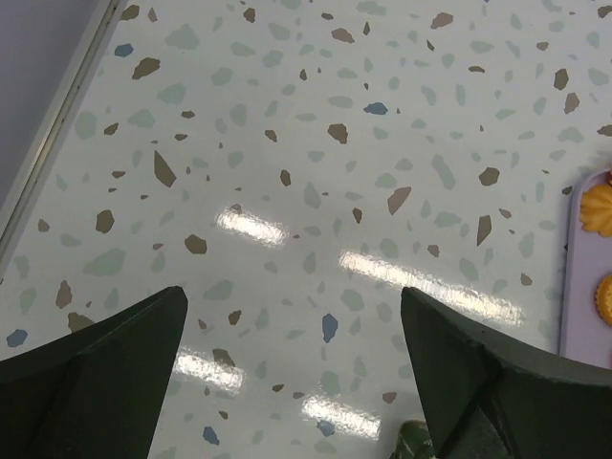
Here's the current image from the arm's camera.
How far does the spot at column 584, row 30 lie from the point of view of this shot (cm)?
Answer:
I'd estimate 32.9 cm.
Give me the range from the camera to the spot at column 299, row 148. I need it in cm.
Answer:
Close to 30.8 cm.
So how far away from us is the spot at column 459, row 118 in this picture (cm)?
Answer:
Maybe 31.5 cm.
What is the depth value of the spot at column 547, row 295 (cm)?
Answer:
About 29.7 cm from the camera.
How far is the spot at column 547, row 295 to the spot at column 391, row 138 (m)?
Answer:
0.179 m
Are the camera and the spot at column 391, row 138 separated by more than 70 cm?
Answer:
Nope.
